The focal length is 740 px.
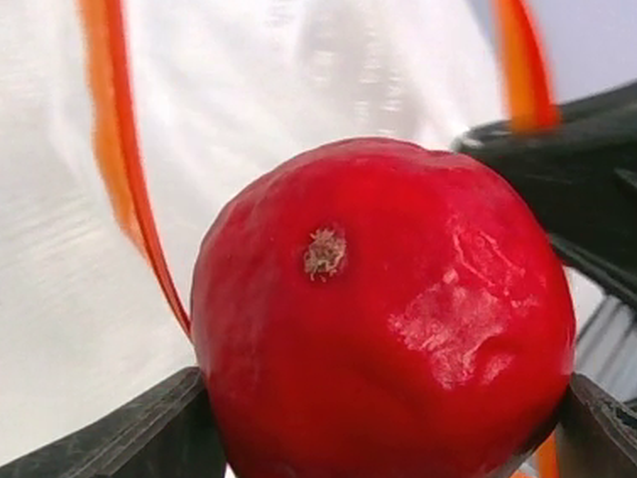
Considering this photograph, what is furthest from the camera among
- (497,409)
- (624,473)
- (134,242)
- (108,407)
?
(134,242)

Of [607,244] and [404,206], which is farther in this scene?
[607,244]

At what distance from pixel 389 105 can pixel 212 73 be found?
171mm

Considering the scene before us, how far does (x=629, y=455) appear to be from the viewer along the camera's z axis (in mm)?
89

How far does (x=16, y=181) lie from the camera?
0.361 meters

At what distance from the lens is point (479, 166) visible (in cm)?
12.7

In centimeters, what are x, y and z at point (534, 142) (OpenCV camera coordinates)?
(4.7, -2.1, 15.7)

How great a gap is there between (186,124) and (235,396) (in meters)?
0.343

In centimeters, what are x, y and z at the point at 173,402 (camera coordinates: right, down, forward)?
(-2.3, 2.7, 12.1)

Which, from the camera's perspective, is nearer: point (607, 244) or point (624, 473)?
point (624, 473)

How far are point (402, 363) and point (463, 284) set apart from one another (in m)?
0.015

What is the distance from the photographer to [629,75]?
27.53 inches

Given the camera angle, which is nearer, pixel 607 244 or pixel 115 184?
pixel 607 244

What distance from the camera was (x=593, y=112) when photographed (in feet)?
0.537

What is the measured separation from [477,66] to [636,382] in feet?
1.223

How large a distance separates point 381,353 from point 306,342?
1.1 centimetres

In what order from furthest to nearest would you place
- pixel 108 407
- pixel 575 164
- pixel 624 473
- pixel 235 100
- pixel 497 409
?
pixel 235 100
pixel 108 407
pixel 575 164
pixel 497 409
pixel 624 473

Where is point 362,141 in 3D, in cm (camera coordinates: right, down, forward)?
(0.8, -1.7, 13.3)

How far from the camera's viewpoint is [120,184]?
397 millimetres

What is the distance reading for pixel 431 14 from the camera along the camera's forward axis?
2.240 ft

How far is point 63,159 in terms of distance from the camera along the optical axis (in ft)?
1.248

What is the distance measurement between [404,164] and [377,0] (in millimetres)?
540

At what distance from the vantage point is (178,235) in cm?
41.0
